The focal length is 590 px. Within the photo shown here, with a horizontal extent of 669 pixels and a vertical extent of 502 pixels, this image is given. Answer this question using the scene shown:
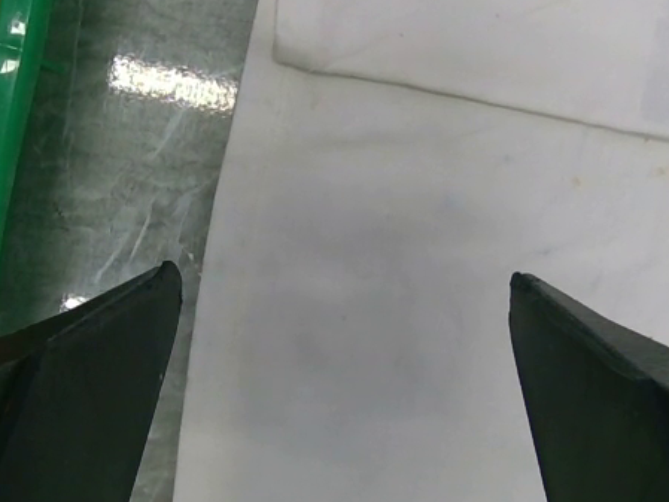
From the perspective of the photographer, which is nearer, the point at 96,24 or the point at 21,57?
the point at 21,57

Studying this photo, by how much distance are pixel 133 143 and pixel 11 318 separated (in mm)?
86

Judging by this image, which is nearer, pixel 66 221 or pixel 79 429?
pixel 79 429

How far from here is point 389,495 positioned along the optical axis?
28.9cm

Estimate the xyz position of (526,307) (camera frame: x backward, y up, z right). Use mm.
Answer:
(-132, -13, 44)

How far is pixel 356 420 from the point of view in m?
0.28

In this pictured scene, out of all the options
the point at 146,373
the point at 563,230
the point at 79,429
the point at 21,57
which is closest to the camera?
the point at 79,429

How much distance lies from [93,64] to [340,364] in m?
0.17

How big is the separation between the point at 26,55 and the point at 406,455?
0.23 metres

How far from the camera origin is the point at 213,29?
0.24 m

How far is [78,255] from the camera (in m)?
0.24

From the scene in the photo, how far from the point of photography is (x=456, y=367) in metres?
0.28

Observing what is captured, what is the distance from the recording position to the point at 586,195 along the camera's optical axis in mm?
283

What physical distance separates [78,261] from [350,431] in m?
0.14

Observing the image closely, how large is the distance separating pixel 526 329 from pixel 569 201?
17.1cm

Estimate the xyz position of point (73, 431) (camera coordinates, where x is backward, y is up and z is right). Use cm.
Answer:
(-10.2, -3.0, -4.4)

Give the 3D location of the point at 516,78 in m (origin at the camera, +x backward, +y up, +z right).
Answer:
(-0.262, 0.080, 0.084)

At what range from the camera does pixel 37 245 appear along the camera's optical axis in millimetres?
241

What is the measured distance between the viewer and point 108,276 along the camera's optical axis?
0.814ft

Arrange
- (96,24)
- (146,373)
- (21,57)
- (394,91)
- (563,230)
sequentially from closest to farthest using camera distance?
(146,373) → (21,57) → (96,24) → (394,91) → (563,230)

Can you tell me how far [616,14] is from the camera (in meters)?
0.27

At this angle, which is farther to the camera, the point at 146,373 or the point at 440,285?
the point at 440,285

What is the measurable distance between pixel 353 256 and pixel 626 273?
14.6 cm
